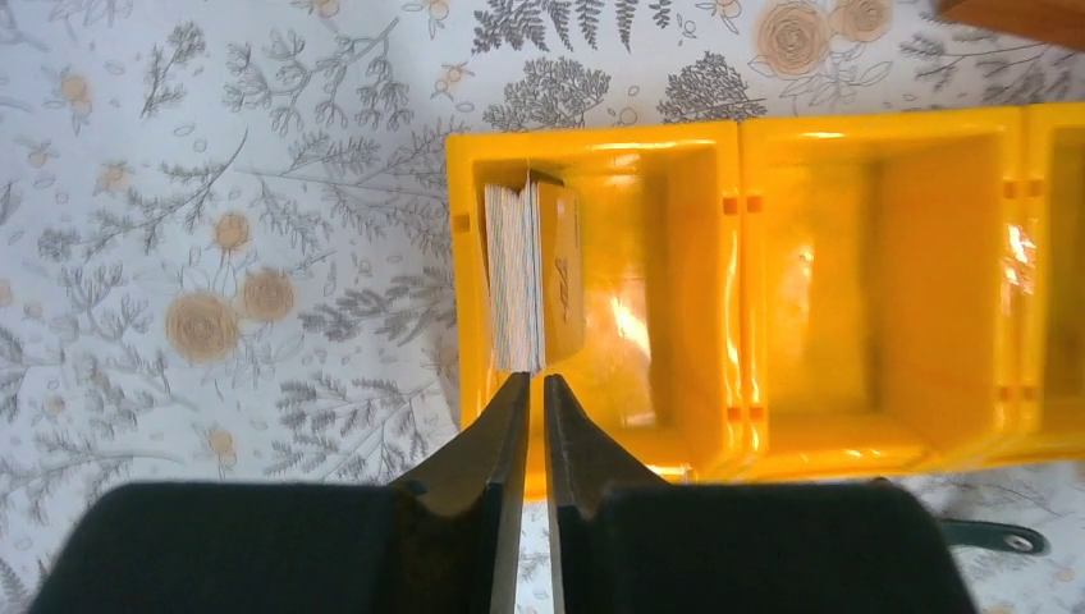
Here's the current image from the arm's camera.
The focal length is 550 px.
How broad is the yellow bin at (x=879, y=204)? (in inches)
4.7 in.
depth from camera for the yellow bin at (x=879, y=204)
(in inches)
12.0 in.
